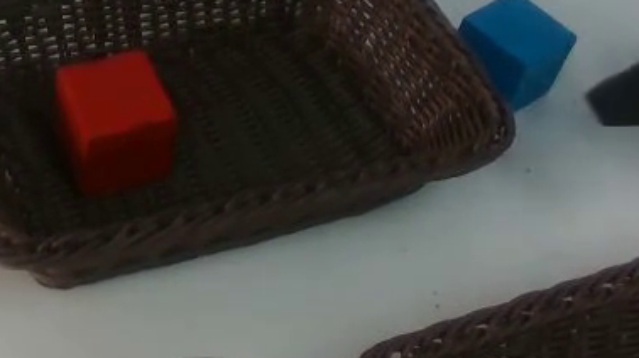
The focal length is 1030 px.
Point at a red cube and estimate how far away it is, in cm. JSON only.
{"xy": [114, 117], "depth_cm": 51.7}
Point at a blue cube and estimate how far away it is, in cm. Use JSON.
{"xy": [519, 48], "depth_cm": 61.0}
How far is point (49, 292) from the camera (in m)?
0.528
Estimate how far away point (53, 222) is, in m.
0.538
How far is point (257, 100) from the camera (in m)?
0.608
